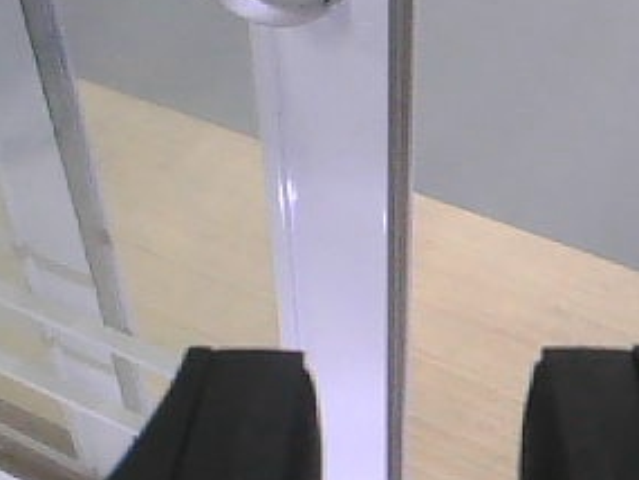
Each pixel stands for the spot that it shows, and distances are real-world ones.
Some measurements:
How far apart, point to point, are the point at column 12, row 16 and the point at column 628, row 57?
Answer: 1.23 meters
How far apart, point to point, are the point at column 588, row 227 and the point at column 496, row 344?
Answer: 0.26 meters
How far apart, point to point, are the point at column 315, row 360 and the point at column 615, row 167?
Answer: 0.92 meters
